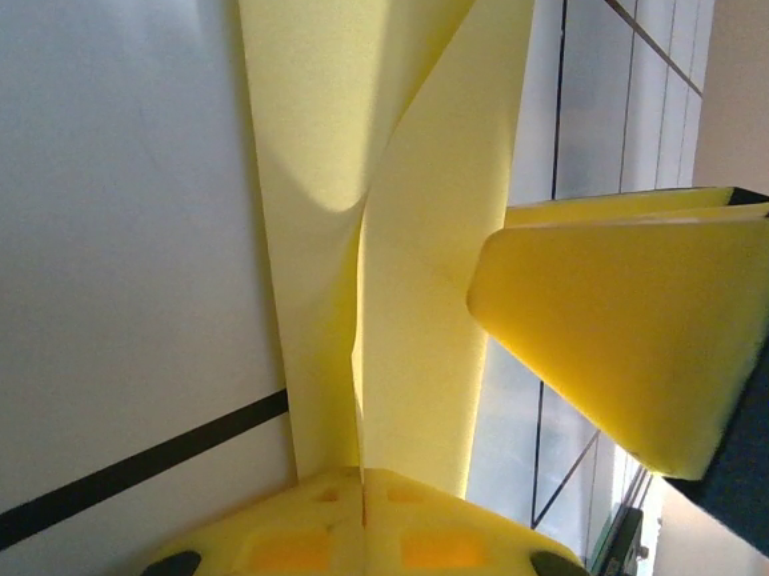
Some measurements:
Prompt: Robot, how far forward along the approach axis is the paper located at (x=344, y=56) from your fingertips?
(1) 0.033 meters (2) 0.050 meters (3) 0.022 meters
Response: 3

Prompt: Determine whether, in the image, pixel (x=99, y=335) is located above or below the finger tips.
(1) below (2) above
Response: 2

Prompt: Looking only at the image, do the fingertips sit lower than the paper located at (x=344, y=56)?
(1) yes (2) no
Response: 1

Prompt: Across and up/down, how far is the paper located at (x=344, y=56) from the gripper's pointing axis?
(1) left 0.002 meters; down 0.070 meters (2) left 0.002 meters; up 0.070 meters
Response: 2

